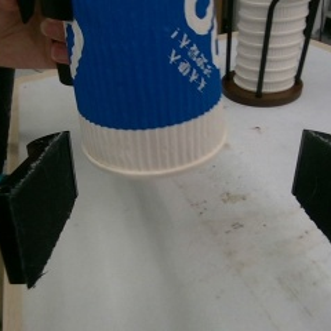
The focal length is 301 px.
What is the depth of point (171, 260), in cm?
21.5
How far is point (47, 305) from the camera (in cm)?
19.6
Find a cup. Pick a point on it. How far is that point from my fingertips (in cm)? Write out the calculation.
Where the fingertips would meet: pixel (185, 182), depth ≈ 11.2 cm
Cup: pixel (149, 83), depth ≈ 10.8 cm
Ahead = object depth - fingertip depth = 10.8 - 11.2 = -0.4 cm
Right of the fingertips ≈ -1.3 cm
Down from the fingertips ≈ -3.6 cm
Distance = √(ahead² + right² + down²) = √((-0.4)² + (-1.3)² + (-3.6)²) = 3.8 cm
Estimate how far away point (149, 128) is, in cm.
11.7
